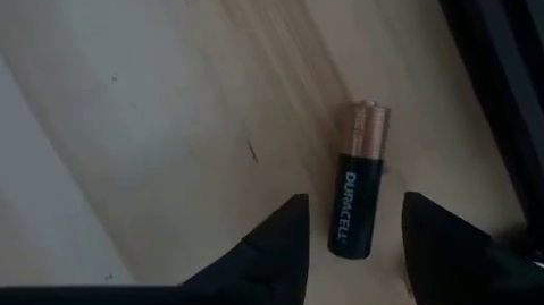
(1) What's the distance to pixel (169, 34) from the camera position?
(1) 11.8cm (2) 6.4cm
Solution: 1
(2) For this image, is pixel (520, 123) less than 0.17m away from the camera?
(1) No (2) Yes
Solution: 2
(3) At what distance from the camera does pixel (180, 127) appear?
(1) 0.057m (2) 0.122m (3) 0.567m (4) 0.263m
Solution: 2
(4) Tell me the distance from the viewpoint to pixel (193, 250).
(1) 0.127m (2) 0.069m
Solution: 1
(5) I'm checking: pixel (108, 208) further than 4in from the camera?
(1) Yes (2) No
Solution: 1
